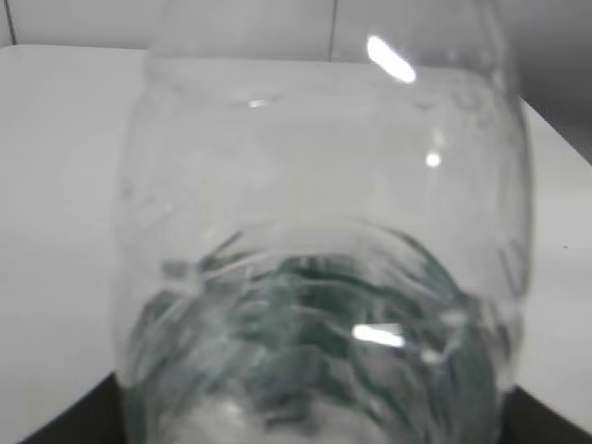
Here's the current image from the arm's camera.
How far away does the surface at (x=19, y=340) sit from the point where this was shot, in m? 0.235 meters from the camera.
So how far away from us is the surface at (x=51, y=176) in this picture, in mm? 362 millimeters or so.
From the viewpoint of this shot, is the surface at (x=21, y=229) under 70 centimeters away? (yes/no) yes
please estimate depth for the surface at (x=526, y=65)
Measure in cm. That's 60.9 centimeters.
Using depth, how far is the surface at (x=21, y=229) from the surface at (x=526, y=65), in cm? Around 56.4 centimeters, point to point.
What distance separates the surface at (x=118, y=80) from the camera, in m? That's 0.545 meters.
